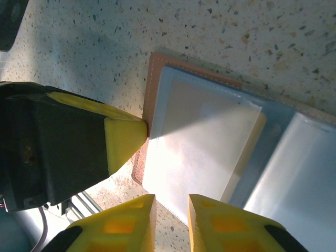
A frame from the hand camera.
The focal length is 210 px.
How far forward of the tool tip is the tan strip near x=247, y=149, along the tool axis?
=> 0.7in
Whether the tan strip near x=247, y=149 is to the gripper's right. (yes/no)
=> Yes
